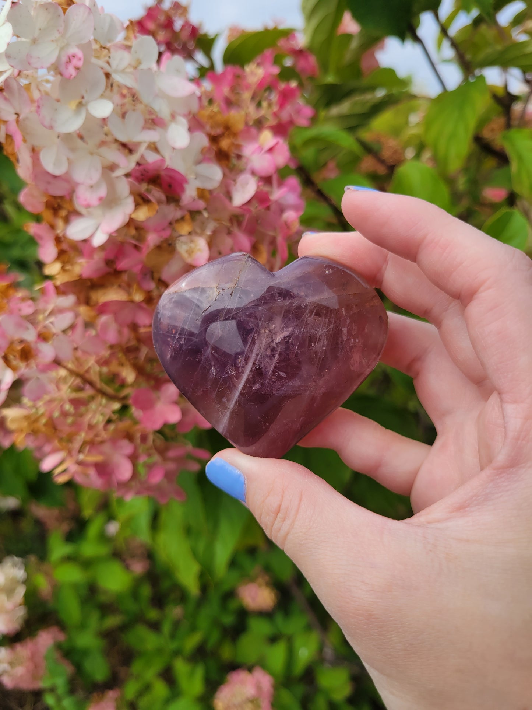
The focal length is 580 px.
Would a 4 centimetres slot accommodate the purple crystal heart widthwise?
Answer: No.
What distance is the purple crystal heart from the camera at?
Answer: About 16.2 centimetres.
